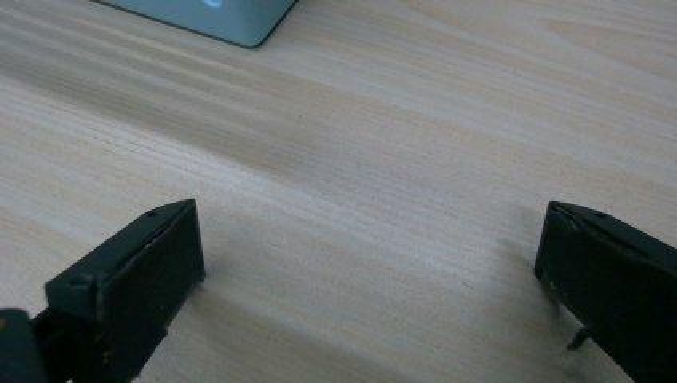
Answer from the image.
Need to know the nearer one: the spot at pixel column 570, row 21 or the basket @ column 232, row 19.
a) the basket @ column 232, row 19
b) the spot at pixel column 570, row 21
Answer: a)
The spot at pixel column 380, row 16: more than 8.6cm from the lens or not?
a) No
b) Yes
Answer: b)
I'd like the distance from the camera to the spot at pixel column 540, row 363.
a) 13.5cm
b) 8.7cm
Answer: b)
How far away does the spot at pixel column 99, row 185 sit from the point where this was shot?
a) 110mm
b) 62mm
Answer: a)
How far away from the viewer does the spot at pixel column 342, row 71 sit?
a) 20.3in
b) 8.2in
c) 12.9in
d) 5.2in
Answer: d)
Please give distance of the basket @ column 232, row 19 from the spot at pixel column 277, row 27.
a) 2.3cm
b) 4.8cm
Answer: a)
